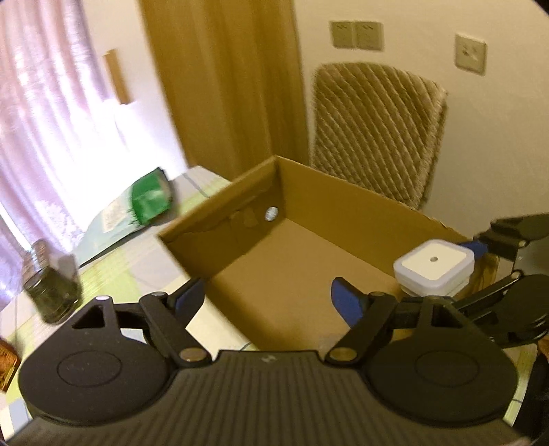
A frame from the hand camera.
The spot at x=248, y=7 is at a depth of 53.6 centimeters.
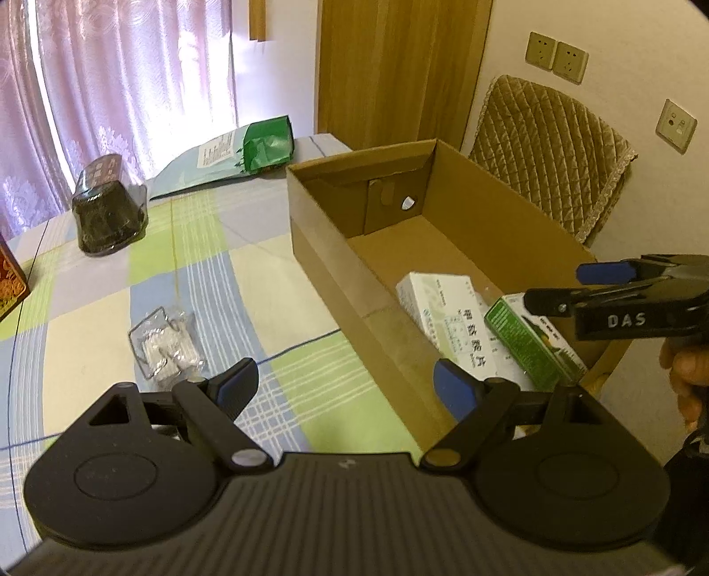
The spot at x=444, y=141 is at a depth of 89.0 centimeters.
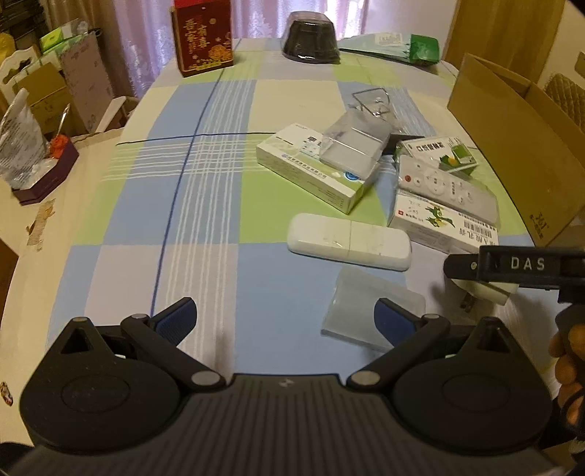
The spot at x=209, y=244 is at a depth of 24.1 centimeters.
